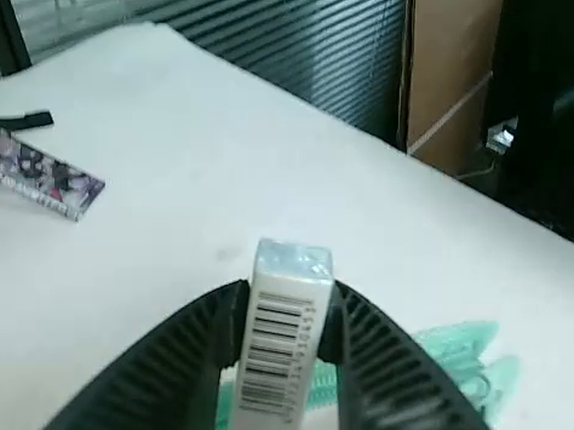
is point (288, 119) further away than 40 cm from cam

yes

Which has the larger distance to the camera, the small white barcoded stationery box at (285, 366) or point (211, 17)?

point (211, 17)

I want the depth gap: how far behind point (7, 354) is point (428, 143)? Roughly is fine.

101 cm

